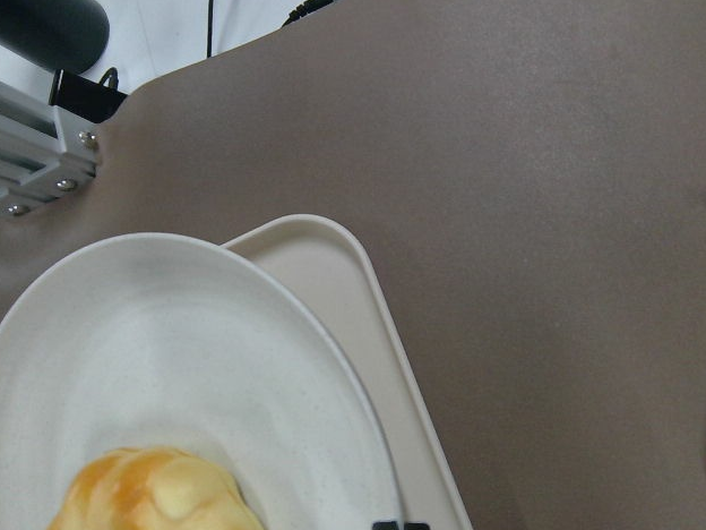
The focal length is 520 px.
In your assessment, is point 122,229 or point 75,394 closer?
point 75,394

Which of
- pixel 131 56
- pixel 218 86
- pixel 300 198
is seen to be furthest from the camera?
pixel 131 56

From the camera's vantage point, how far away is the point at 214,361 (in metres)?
0.21

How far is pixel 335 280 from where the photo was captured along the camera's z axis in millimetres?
232

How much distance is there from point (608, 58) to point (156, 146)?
0.22 metres

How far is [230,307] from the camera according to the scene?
0.20 m

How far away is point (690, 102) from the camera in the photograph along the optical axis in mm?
199

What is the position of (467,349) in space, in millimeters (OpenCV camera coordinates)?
(47, 34, 212)

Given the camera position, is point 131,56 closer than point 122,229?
No

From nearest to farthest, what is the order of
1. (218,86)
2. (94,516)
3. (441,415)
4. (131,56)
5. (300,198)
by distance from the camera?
(94,516), (441,415), (300,198), (218,86), (131,56)

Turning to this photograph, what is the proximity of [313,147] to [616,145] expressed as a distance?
12.9 centimetres

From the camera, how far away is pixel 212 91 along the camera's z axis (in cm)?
26.8

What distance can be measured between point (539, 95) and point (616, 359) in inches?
4.33

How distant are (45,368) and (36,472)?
0.149ft

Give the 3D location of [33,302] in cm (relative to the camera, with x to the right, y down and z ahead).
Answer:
(-13.1, 1.6, 21.4)

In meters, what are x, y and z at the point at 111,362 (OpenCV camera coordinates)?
(-0.103, 0.042, 0.223)

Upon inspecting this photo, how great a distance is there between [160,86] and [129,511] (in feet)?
0.68

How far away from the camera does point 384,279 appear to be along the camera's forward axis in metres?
0.23

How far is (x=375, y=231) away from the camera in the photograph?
0.23m

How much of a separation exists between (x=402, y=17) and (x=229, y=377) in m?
0.18

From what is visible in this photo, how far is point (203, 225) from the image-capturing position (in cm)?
25.9

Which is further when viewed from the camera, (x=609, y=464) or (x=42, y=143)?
(x=42, y=143)

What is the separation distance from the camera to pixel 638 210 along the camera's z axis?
0.654 feet
